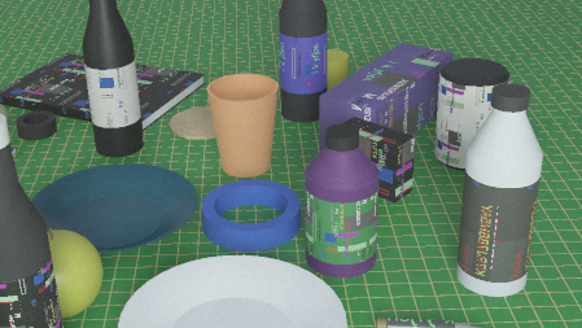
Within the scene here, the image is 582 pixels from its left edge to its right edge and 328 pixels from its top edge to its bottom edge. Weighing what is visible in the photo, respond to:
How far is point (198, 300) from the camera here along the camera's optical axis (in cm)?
77.1

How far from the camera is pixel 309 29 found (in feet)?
3.438

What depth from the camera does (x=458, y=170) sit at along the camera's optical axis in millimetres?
990

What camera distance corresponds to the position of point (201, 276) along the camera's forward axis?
0.787 meters

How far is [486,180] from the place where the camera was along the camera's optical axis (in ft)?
2.415

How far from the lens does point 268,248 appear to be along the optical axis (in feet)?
2.796

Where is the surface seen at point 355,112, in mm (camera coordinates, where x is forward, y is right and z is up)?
(983, 73, 59)

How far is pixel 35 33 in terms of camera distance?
144.2cm

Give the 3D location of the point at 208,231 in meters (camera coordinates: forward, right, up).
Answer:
(0.866, -0.084, -0.068)

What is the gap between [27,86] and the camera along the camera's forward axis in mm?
1196

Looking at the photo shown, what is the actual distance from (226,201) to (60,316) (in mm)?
283

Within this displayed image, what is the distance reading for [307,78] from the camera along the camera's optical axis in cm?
107.8

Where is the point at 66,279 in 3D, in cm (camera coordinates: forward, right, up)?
(71.7, -19.1, -9.9)
